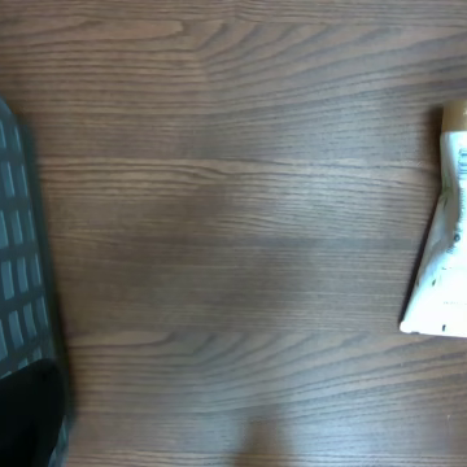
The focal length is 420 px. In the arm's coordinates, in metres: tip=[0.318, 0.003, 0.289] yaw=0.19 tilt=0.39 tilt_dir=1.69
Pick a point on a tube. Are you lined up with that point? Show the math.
Tube: pixel (445, 310)
Where the gripper would land: (268, 250)
Gap right in the picture ≈ 0.157 m
Gap up in the picture ≈ -0.050 m
Picture right, in the arm's axes = (cos(yaw), sin(yaw)) = (cos(0.19), sin(0.19)) = (0.982, 0.189)
Picture up, in the arm's axes = (-sin(yaw), cos(yaw)) = (-0.189, 0.982)
Move = gap right × picture right + gap up × picture up = 0.157 × (0.982, 0.189) + (-0.050) × (-0.189, 0.982) = (0.164, -0.019) m
New position = tip + move = (0.318, 0.003) + (0.164, -0.019) = (0.482, -0.016) m
Distance to move = √(0.164² + (-0.019)²) = 0.165 m
Lined up (within 0.02 m)? 0.165 ≥ 0.02, so no
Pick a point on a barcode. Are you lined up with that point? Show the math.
Barcode: pixel (465, 155)
Where the gripper would land: (268, 250)
Gap right in the picture ≈ 0.155 m
Gap up in the picture ≈ 0.083 m
Picture right, in the arm's axes = (cos(yaw), sin(yaw)) = (cos(0.19), sin(0.19)) = (0.982, 0.189)
Picture up, in the arm's axes = (-sin(yaw), cos(yaw)) = (-0.189, 0.982)
Move = gap right × picture right + gap up × picture up = 0.155 × (0.982, 0.189) + 0.083 × (-0.189, 0.982) = (0.137, 0.111) m
New position = tip + move = (0.318, 0.003) + (0.137, 0.111) = (0.455, 0.114) m
Distance to move = √(0.137² + 0.111²) = 0.176 m
Lined up (within 0.02 m)? 0.176 ≥ 0.02, so no
